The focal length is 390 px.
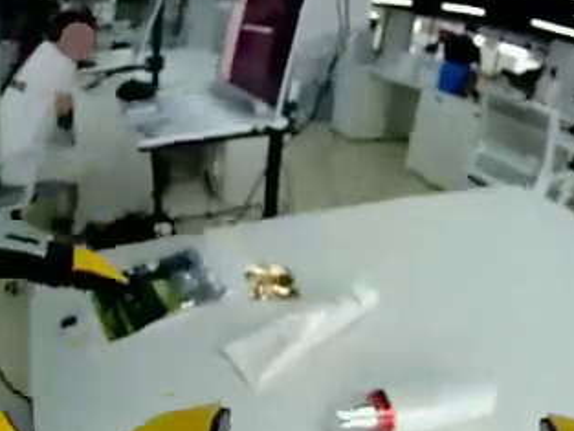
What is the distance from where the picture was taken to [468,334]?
418mm

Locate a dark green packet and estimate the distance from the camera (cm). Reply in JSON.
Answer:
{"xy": [149, 292], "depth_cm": 44.3}

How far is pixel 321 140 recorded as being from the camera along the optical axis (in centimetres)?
361.0

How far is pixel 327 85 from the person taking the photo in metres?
4.00

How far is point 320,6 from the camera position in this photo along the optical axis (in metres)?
3.92

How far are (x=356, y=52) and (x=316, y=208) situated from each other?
215.5 centimetres

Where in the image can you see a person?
(48, 83)

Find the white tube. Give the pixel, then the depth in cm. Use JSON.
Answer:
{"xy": [299, 331], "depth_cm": 39.4}

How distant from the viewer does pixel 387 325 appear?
429 millimetres

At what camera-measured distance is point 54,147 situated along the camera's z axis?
1505 mm

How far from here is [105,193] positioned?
1.71 m

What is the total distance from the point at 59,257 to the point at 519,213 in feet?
2.91

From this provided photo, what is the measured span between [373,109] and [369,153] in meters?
0.51

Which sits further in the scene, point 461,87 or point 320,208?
point 461,87

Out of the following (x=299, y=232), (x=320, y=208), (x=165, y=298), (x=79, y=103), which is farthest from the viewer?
(x=320, y=208)

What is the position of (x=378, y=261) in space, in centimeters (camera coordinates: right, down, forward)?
(13.3, 6.7, 55.3)

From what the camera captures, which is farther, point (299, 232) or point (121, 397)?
point (299, 232)

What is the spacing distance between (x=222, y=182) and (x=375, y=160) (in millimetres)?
1605

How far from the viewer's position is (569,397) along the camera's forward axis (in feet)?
1.04

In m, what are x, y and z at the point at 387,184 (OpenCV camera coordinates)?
(0.742, -0.235, 2.803)

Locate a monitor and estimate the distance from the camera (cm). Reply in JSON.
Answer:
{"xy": [263, 46], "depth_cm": 67.5}
